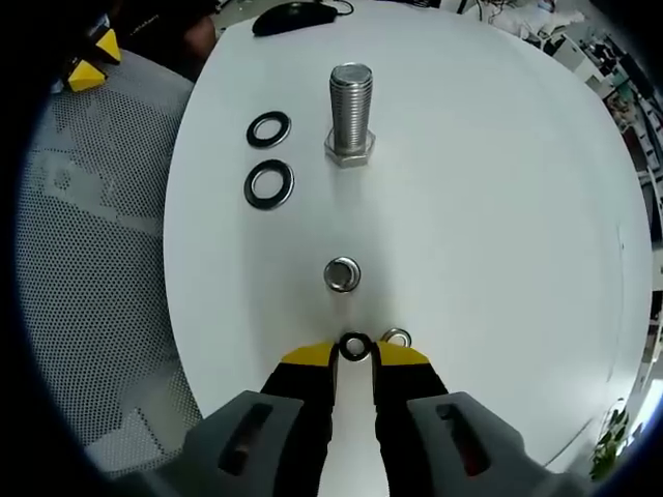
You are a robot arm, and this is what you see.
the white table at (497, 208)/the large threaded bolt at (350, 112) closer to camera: The large threaded bolt.
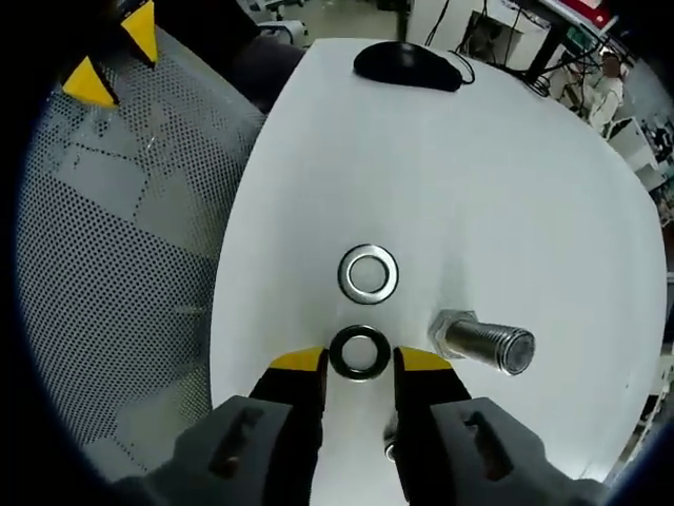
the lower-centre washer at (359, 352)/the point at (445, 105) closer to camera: The lower-centre washer at (359, 352).
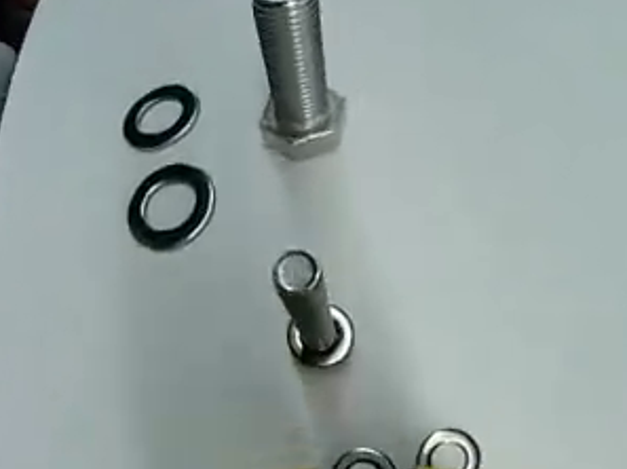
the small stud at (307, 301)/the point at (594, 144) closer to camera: The small stud at (307, 301).
